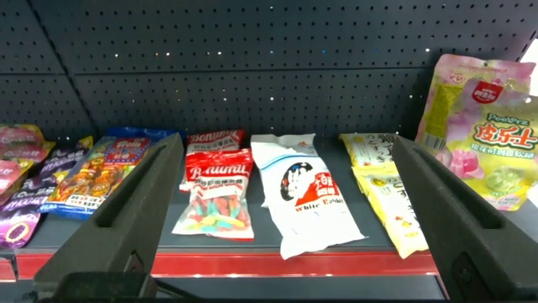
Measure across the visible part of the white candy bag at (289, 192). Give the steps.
True size ≈ 12.1 cm
Edge pixels: (265, 201), (332, 178)
Size in the image = √((332 − 265)² + (201 − 178)²) = 71 px
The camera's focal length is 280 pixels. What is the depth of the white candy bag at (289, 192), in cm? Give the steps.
Distance = focal length × true size ÷ size in the image = 280 × 12.1 ÷ 71 = 47.7 cm
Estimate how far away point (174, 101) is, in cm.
59.6
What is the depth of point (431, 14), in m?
0.493
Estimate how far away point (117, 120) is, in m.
0.626
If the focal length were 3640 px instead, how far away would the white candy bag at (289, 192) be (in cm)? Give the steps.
Distance = focal length × true size ÷ size in the image = 3640 × 12.1 ÷ 71 = 620.3 cm
